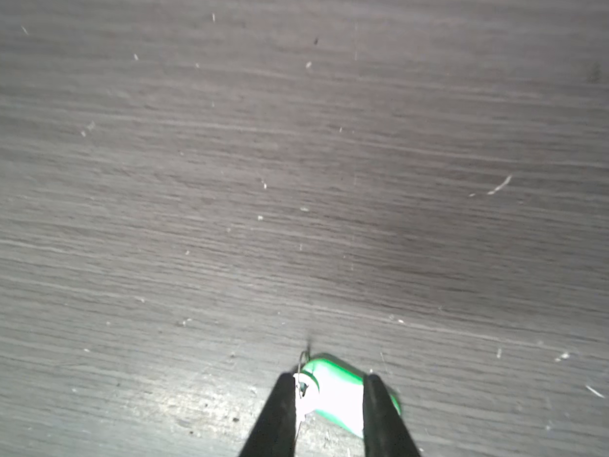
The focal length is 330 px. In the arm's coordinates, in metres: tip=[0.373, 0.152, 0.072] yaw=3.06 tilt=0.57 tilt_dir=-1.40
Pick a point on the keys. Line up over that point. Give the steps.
Keys: pixel (336, 402)
Where the gripper would land: (345, 331)
Error right in the picture ≈ -0.004 m
Error up in the picture ≈ -0.028 m
Picture right, in the arm's axes = (cos(yaw), sin(yaw)) = (cos(3.06), sin(3.06)) = (-0.997, 0.082)
Picture up, in the arm's axes = (-sin(yaw), cos(yaw)) = (-0.082, -0.997)
Move = error right * picture right + error up * picture up = -0.004 * (-0.997, 0.082) + (-0.028) * (-0.082, -0.997) = (0.006, 0.028) m
New position = tip + move = (0.373, 0.152) + (0.006, 0.028) = (0.379, 0.180) m
Distance to move = sqrt(0.006^2 + 0.028^2) = 0.029 m
Already lined up (within 0.02 m)? 0.029 >= 0.02, so no
